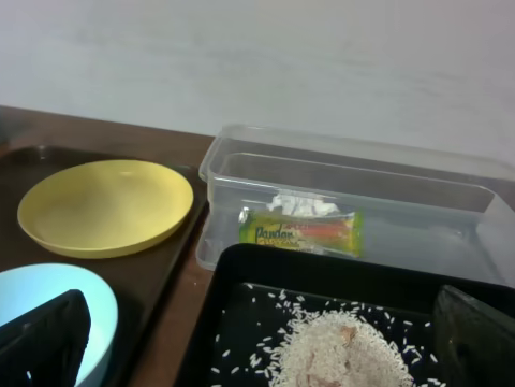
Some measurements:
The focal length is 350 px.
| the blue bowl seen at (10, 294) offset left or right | Left by 17.7cm |
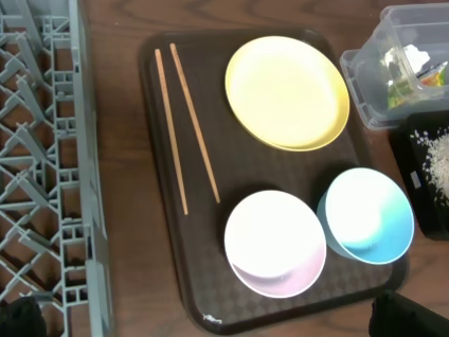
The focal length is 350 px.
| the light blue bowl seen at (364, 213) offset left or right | Right by 21.7cm |
